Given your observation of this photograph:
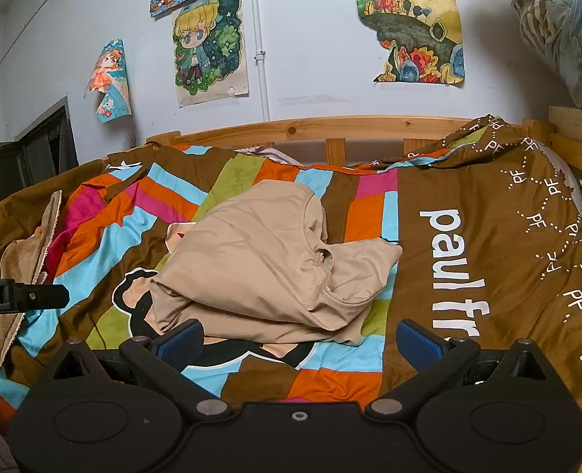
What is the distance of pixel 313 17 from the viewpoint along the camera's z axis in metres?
0.644

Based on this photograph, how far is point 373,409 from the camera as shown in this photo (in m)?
0.052

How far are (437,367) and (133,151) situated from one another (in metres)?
0.848

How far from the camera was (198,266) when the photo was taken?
12.97 inches

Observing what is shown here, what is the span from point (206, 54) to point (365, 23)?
0.482m

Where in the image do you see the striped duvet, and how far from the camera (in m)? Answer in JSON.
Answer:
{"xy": [476, 222], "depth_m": 0.417}

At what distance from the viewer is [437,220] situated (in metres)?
0.462

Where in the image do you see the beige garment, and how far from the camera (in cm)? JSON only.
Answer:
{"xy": [273, 270], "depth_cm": 32.4}

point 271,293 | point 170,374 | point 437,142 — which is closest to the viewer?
point 170,374

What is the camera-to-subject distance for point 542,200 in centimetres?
35.1

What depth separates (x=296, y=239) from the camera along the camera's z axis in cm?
41.3

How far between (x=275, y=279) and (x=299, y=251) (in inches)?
3.56

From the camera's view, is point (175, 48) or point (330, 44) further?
point (175, 48)

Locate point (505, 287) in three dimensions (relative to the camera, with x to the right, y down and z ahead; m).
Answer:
(0.270, 0.062, 0.300)

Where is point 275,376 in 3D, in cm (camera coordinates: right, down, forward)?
(-1.6, 14.3, 28.2)

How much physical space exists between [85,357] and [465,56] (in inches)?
33.90

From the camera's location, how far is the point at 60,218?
18.22 inches

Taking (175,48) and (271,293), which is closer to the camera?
(271,293)

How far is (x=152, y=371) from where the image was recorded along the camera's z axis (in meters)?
0.066
